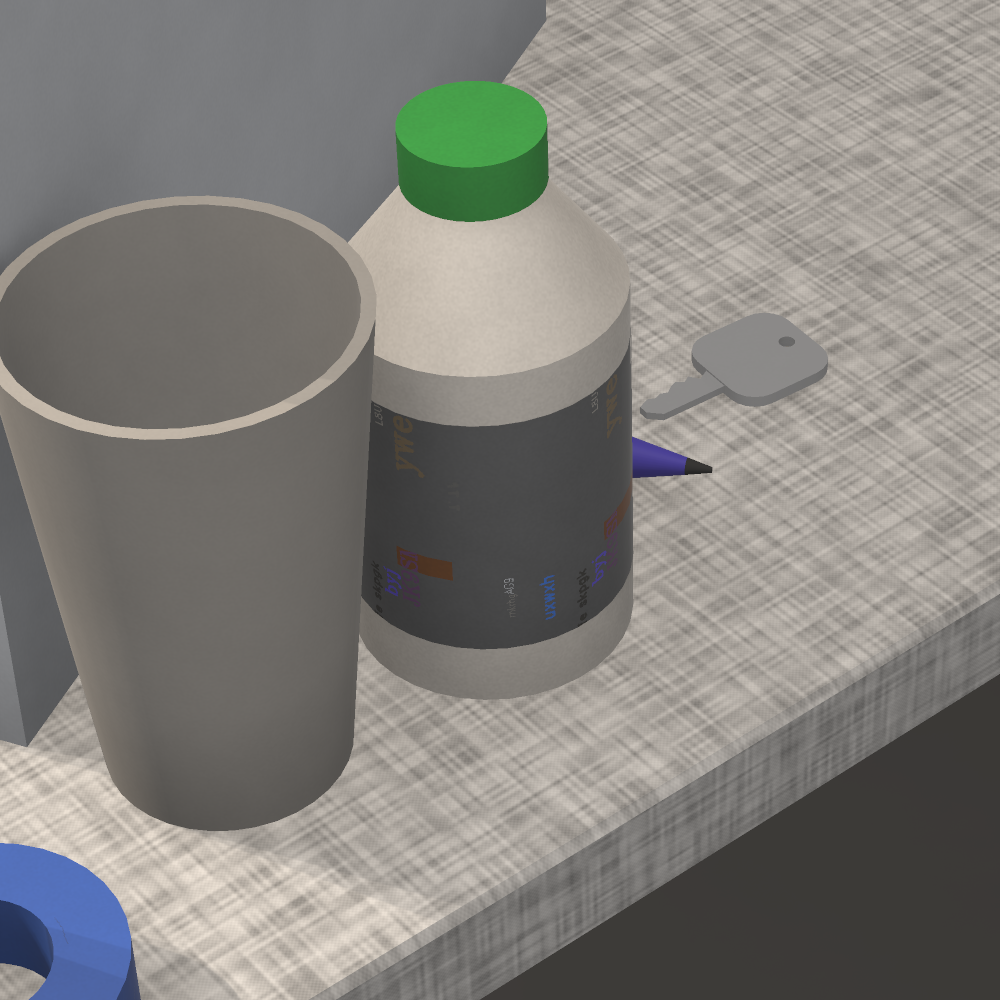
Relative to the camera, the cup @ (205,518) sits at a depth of 627 mm.
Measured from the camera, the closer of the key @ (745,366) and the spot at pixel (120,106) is the spot at pixel (120,106).
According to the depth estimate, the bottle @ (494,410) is 669 mm from the camera.
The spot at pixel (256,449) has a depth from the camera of 618 mm.
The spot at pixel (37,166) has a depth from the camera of 659 mm.
